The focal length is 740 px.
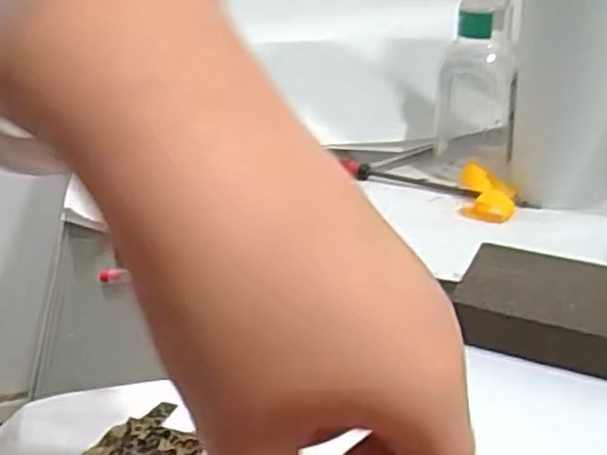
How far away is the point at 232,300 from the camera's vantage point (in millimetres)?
171

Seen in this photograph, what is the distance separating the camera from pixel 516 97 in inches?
22.01

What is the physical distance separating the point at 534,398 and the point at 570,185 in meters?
0.255

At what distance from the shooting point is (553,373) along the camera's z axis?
36.6 cm

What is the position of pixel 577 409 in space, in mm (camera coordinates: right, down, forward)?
(126, 84, 338)

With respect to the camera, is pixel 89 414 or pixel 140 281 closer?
pixel 140 281

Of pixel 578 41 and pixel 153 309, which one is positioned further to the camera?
pixel 578 41

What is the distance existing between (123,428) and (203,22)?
0.703 feet

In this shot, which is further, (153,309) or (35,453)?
(35,453)

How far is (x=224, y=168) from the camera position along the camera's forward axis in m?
0.172

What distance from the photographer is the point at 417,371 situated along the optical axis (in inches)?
7.18

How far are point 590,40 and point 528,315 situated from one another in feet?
0.766

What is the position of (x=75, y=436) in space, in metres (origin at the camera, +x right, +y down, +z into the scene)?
(-0.101, 0.092, 0.334)

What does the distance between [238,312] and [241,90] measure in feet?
0.180

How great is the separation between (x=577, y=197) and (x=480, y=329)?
22.6 cm

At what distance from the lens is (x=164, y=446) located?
0.325 metres

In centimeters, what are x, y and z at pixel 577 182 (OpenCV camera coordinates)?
(20.8, -3.4, 55.6)

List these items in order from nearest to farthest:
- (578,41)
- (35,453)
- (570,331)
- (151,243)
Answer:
(151,243) < (35,453) < (570,331) < (578,41)

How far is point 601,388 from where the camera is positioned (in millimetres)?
356

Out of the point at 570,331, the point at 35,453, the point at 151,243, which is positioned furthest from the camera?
the point at 570,331

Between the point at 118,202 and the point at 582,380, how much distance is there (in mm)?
273

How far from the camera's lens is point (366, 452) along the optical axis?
0.247 m

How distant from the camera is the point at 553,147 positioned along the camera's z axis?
56.5 centimetres
